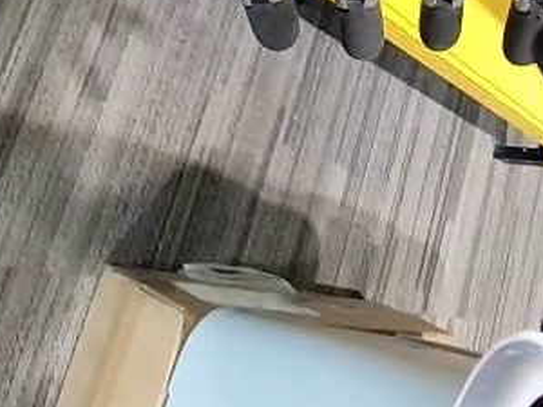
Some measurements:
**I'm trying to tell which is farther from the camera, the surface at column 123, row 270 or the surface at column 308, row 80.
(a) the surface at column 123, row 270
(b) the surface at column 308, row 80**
(b) the surface at column 308, row 80

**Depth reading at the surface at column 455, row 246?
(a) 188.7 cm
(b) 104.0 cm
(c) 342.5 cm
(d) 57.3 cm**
(b) 104.0 cm

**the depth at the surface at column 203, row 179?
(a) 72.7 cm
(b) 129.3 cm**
(a) 72.7 cm

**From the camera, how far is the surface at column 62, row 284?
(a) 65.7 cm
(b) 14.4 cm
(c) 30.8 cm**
(a) 65.7 cm

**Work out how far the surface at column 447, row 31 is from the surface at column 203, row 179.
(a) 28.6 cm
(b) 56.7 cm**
(b) 56.7 cm

